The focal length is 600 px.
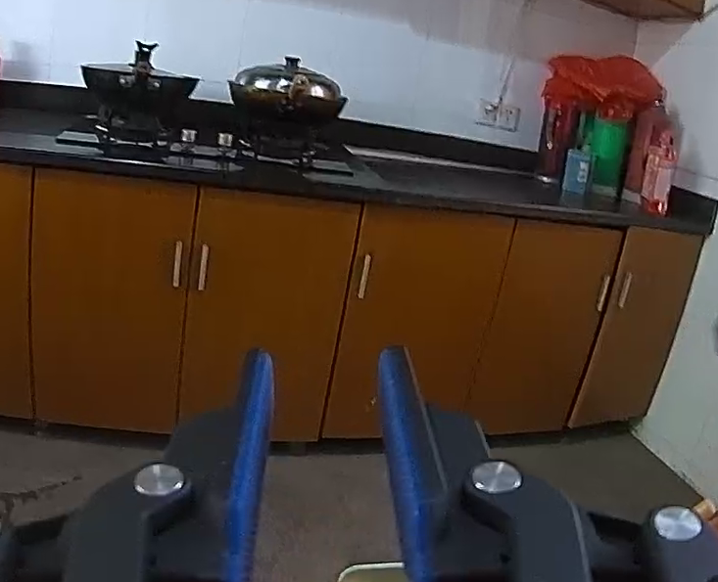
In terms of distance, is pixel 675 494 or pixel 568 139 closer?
pixel 675 494

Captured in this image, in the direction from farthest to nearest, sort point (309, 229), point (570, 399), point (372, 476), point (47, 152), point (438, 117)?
point (438, 117) → point (570, 399) → point (372, 476) → point (309, 229) → point (47, 152)

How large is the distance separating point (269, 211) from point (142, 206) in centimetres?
28.9

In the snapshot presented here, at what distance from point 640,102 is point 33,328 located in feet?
6.496

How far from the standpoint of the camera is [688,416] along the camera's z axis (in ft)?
5.837

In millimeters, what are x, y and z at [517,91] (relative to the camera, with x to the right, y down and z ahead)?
(574, -700, 2014)

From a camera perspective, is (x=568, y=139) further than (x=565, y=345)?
Yes

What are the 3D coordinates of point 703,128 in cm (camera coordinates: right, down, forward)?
(118.5, -51.6, 175.6)

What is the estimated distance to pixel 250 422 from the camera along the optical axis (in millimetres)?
97

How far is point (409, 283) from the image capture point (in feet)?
4.952

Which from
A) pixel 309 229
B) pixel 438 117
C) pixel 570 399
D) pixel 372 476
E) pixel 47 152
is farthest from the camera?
pixel 438 117

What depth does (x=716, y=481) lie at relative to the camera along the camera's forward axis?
1619 mm

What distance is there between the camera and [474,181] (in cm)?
172.8

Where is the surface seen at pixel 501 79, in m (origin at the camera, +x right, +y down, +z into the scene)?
(0.507, -0.731, 1.982)

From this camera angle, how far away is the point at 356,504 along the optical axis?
1.489m

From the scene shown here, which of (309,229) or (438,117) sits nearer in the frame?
(309,229)

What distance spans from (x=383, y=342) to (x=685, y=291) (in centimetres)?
105.4

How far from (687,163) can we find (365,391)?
1.340 m

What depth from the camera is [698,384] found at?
5.743ft

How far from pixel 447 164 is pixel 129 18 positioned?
43.92 inches

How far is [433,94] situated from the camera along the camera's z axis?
6.361ft

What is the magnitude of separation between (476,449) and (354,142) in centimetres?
189.7

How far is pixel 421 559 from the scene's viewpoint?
0.241 feet
